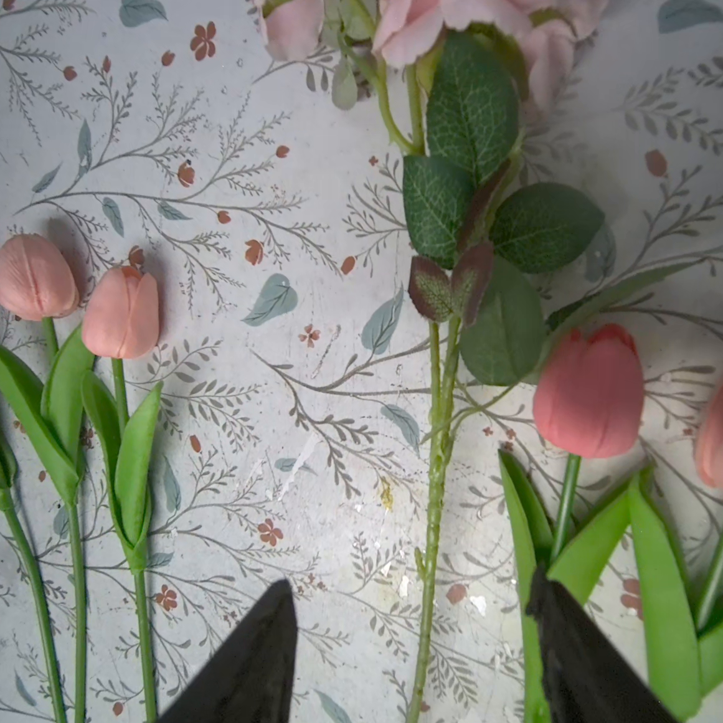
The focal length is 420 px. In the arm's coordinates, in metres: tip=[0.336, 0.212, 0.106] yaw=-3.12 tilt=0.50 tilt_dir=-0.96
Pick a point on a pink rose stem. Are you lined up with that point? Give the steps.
Pink rose stem: pixel (438, 413)
Where the gripper would land: (486, 476)
Gap right in the image ≈ -0.017 m
Gap up in the image ≈ 0.029 m
Image right, in the arm's axes = (cos(yaw), sin(yaw)) = (cos(-3.12), sin(-3.12)) = (-1.000, -0.022)
Image up, in the arm's axes = (-sin(yaw), cos(yaw)) = (0.022, -1.000)
Move = gap right × image right + gap up × image up = -0.017 × (-1.000, -0.022) + 0.029 × (0.022, -1.000) = (0.018, -0.029) m
Target = tip + move = (0.336, 0.212) + (0.018, -0.029) = (0.354, 0.183) m
Length of the move = √(0.018² + (-0.029)²) = 0.034 m
Lined up (within 0.02 m)? 0.034 ≥ 0.02, so no
